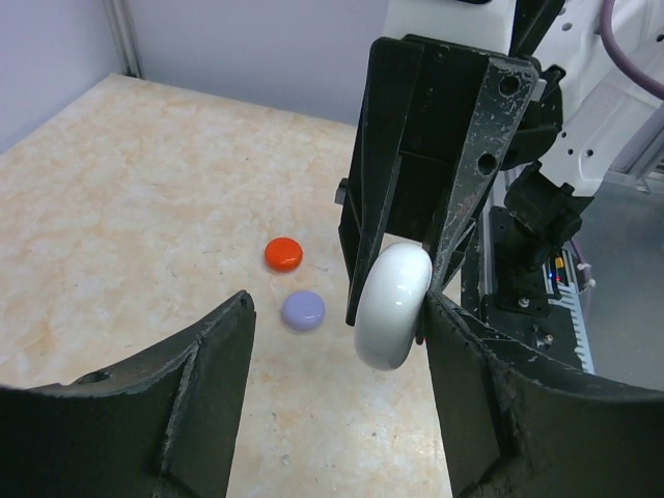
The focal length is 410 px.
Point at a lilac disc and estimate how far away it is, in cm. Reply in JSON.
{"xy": [303, 311], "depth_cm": 46.5}
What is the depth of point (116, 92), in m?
0.753
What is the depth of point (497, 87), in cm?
16.6
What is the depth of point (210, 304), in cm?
47.8
